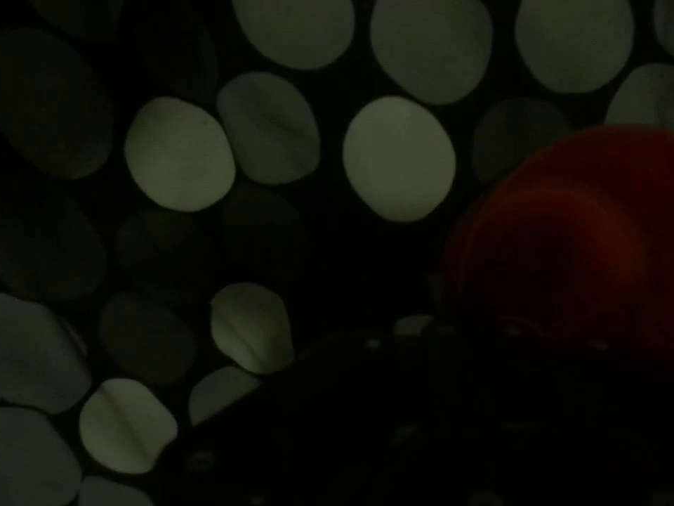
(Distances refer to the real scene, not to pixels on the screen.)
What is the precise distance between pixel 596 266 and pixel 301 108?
0.426ft

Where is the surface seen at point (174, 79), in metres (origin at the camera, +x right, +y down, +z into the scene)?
(-0.058, -0.062, 0.188)

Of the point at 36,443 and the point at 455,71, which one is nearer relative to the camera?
the point at 455,71

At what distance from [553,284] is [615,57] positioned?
3.41 inches

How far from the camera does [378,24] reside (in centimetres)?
18.0

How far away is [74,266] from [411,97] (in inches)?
5.68

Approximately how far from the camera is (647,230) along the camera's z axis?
0.19 m

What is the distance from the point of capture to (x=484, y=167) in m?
0.19

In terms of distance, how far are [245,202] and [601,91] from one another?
13.7cm

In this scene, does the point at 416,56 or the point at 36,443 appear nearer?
the point at 416,56

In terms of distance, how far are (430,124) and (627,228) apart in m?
0.09

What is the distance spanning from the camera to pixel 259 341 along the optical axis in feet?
0.69

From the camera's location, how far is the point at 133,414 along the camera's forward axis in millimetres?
219

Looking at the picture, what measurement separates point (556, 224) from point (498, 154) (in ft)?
0.12

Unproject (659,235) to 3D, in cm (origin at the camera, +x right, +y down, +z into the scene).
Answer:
(12.2, -0.7, 19.1)

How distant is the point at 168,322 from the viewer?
21.0 cm

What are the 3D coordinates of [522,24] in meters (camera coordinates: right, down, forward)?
(0.065, -0.080, 0.179)

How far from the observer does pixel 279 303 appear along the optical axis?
20.8cm

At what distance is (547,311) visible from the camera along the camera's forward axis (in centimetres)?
20.8

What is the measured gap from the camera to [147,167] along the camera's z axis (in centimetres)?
19.5

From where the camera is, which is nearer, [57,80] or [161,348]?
[57,80]
